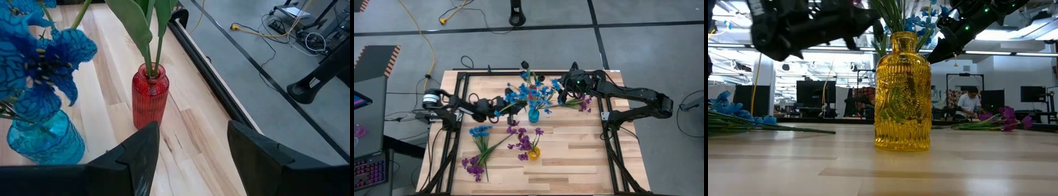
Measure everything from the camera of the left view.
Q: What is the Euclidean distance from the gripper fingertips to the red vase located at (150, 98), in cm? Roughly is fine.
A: 14 centimetres
